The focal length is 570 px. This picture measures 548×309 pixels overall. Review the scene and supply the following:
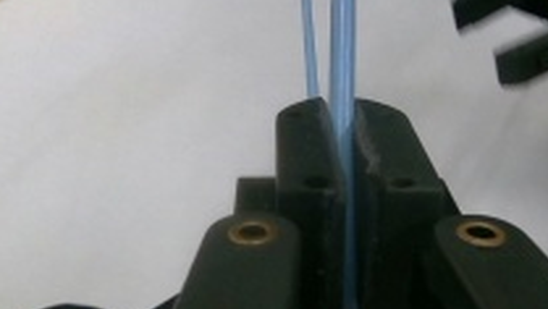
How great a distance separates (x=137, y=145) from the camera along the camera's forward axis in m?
0.370

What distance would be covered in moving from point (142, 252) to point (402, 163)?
247mm

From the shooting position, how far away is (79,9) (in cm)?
47.0

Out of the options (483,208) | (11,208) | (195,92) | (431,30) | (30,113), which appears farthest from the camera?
(431,30)

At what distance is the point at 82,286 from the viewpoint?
296mm

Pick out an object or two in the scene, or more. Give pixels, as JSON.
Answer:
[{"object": "blue wire", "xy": [344, 147]}]

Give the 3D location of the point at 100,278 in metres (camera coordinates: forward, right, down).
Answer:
(0.300, -0.092, 0.066)

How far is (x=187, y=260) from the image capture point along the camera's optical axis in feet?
1.025

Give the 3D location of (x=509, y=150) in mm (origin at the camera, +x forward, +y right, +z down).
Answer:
(392, 165, -2)

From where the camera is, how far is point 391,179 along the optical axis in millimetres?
86

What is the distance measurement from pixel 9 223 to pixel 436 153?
0.270 meters

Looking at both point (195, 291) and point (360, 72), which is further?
point (360, 72)

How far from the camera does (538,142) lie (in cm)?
39.9

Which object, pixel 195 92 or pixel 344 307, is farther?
pixel 195 92

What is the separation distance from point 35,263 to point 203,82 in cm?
17.6

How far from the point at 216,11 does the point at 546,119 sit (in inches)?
10.80

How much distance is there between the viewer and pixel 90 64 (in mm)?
424

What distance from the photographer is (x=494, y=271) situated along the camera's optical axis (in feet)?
0.228
